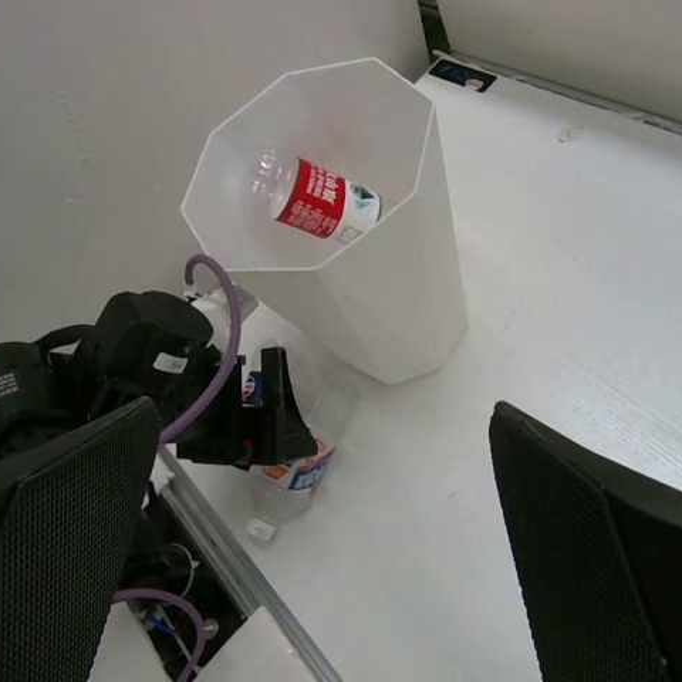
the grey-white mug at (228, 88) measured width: No grey-white mug visible.
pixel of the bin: (417, 284)
